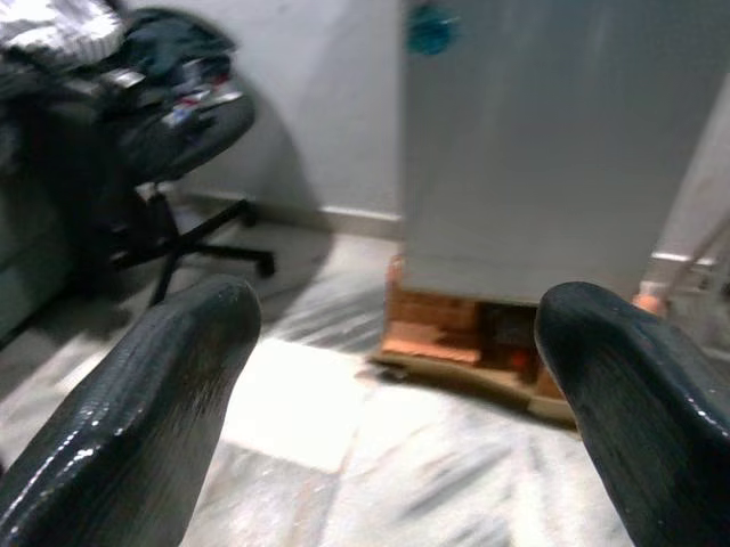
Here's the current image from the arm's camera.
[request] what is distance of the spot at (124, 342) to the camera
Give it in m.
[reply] about 0.069 meters
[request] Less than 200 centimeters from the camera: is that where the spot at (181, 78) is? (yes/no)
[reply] yes
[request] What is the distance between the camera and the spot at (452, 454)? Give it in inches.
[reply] about 35.0 inches
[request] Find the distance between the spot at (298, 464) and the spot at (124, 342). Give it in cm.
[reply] about 90.0 centimeters
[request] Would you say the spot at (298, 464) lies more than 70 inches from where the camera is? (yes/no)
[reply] no
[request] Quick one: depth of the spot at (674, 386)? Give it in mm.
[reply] about 63 millimeters
